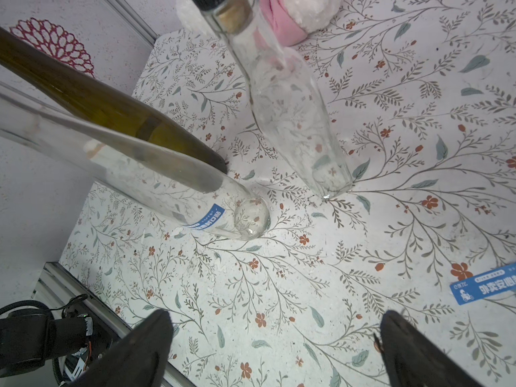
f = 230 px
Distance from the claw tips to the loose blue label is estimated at 265 mm.
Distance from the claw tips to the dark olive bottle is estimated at 304 mm.
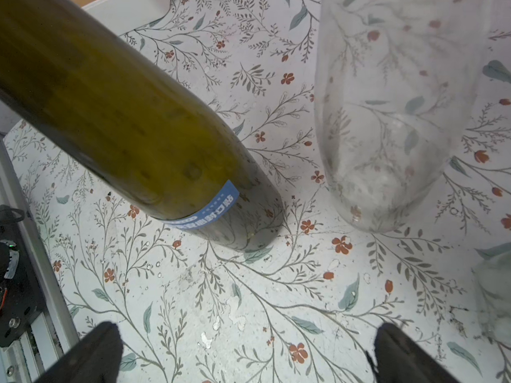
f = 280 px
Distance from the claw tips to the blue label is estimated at 85 mm.
